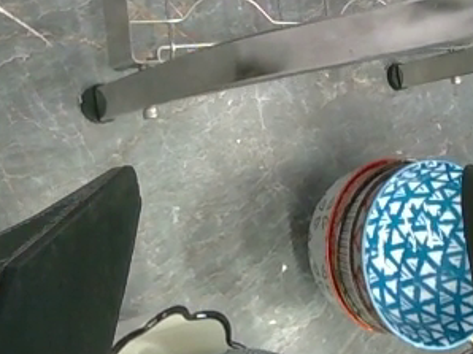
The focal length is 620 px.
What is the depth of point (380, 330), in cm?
39.8
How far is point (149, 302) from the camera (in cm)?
37.5
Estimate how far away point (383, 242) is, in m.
0.371
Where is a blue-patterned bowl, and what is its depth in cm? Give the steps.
Location: (415, 230)
Edges: (407, 167), (428, 349)
Size in the image = sqrt((428 - 407)**2 + (349 - 167)**2) = 183 px
Physical size ~ 11.1 cm
Distance from the camera = focal length * physical size / size in the image = 620 * 11.1 / 183 = 37.6 cm
